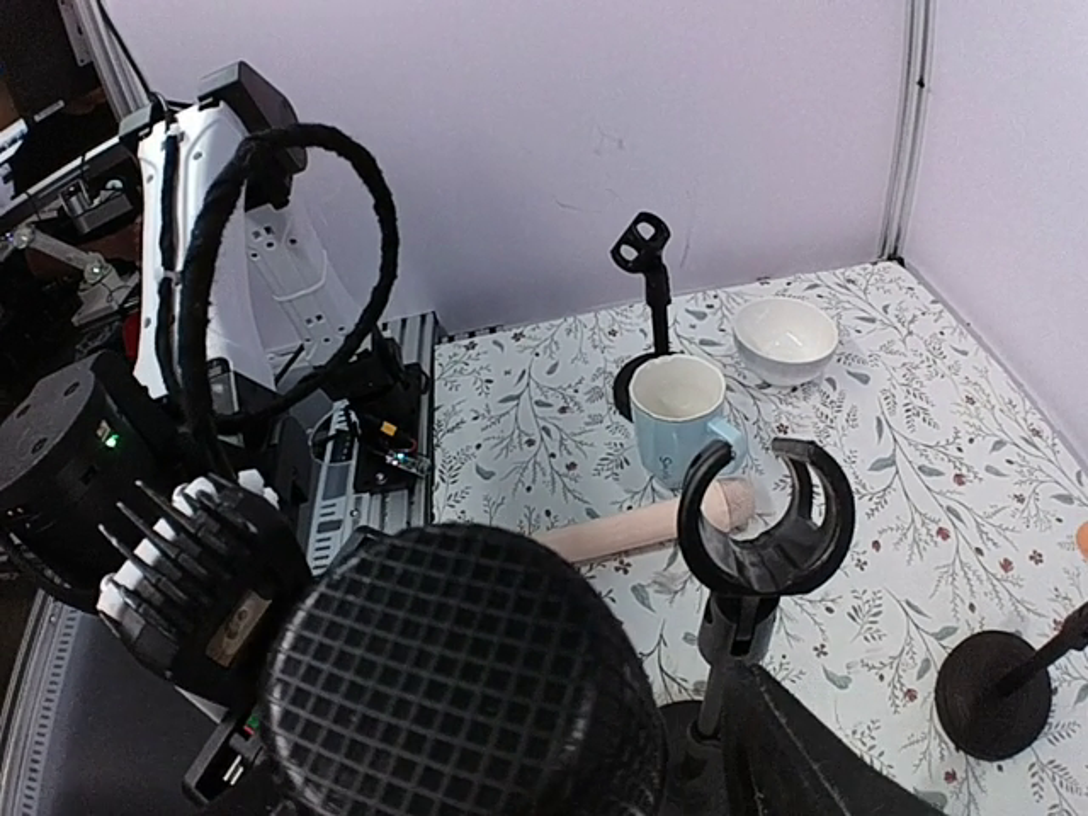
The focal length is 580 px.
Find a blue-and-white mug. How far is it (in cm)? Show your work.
Position in the image: (677, 390)
Endpoints: (636, 431), (723, 407)
Span in pixels = sqrt((723 - 636)^2 + (431 - 407)^2) = 90 px
Actual span ≈ 7.7 cm
Distance from the camera = focal length * actual span / span in pixels = 580 * 7.7 / 90 = 49.6 cm
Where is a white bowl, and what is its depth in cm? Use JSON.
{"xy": [787, 339], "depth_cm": 62.2}
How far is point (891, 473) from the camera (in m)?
0.509
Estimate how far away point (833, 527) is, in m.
0.116
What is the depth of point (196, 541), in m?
0.083
